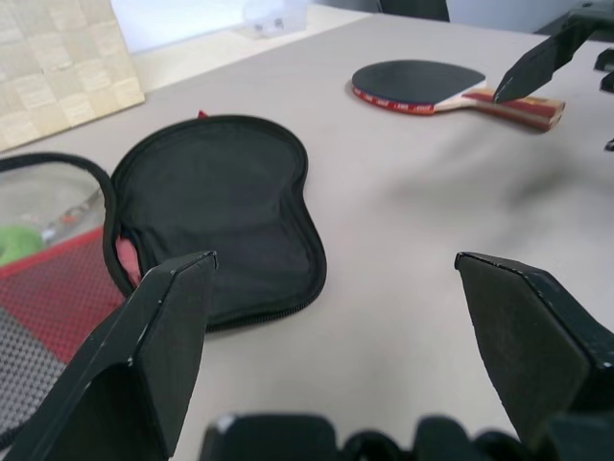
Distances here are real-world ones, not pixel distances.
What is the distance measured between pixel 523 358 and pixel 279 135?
1.077 feet

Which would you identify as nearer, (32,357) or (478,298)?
(478,298)

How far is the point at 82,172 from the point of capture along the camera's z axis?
13.52 inches

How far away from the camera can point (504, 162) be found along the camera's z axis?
0.328 metres

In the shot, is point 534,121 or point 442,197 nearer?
point 442,197

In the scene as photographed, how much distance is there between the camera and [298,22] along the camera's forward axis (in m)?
0.766

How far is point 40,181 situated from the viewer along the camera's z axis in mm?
345

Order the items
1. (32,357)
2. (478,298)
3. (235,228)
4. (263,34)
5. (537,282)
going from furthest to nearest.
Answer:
(263,34)
(235,228)
(32,357)
(478,298)
(537,282)

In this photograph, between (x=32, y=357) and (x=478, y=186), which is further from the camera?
(x=478, y=186)

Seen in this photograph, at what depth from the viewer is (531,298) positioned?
0.233ft

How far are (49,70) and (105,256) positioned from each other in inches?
10.87

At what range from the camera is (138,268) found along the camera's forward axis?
0.243 meters

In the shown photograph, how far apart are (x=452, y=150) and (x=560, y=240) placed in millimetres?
130

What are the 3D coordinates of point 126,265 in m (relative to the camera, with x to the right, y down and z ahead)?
(-0.116, 0.021, 0.245)

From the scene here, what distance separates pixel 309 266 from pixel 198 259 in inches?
6.03

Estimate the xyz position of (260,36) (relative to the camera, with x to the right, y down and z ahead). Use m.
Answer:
(-0.085, -0.369, 0.709)

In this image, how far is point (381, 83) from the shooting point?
464 mm

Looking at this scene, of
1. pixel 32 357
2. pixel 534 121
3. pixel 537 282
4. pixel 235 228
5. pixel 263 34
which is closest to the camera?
pixel 537 282

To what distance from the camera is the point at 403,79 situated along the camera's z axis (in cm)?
46.8

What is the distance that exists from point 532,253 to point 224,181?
238mm

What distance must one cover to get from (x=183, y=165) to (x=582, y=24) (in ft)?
1.017

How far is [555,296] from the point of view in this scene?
0.069 metres

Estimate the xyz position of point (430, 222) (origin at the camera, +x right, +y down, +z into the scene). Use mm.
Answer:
(90, -7, 272)
